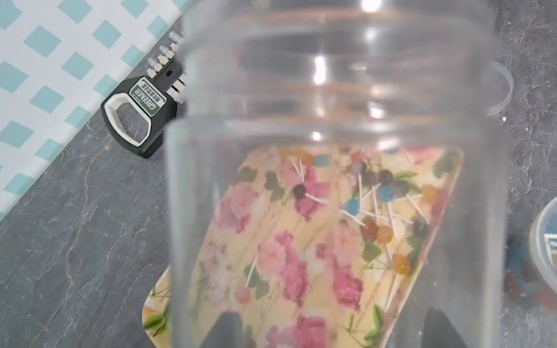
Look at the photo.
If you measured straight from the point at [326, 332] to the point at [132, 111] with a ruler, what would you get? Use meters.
approx. 0.466 meters

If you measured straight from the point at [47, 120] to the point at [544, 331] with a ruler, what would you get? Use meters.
approx. 0.645 meters

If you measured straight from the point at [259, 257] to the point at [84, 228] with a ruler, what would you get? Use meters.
approx. 0.452 meters

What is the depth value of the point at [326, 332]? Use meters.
approx. 0.080 meters

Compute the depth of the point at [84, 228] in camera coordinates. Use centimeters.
approx. 46.3 centimeters

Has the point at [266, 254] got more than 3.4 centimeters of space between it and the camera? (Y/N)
Y

